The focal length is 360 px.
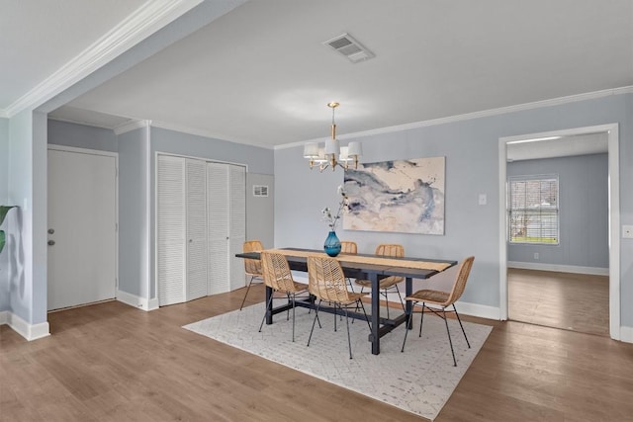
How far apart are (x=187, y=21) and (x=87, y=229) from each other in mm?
4047

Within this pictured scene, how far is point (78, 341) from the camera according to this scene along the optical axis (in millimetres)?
3545

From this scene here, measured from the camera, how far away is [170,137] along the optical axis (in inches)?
195

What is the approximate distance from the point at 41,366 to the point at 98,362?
0.45 meters

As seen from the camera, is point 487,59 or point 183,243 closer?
point 487,59

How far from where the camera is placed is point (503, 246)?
4.18 metres

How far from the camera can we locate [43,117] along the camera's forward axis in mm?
3678

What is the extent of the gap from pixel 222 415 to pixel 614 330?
382 centimetres

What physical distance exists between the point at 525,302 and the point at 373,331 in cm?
308

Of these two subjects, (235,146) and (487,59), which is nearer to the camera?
(487,59)

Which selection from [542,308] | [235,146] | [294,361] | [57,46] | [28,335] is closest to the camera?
[57,46]

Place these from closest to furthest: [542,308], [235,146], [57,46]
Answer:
[57,46] → [542,308] → [235,146]

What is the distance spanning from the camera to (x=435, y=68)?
297 cm

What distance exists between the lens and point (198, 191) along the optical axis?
528 cm

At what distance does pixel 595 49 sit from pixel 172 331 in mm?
4538

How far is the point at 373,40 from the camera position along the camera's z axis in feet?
8.07

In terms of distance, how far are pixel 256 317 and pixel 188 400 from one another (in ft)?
6.08

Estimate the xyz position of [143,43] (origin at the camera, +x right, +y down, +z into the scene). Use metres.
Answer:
(-1.06, -1.02, 2.18)

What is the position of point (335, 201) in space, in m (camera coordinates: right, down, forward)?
(0.31, -0.16, 5.72)

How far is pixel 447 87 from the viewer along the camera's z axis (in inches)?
135

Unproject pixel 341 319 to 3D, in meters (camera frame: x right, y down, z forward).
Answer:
(0.29, 1.27, 4.16)

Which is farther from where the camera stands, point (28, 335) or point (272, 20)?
point (28, 335)

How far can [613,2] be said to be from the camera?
79.7 inches
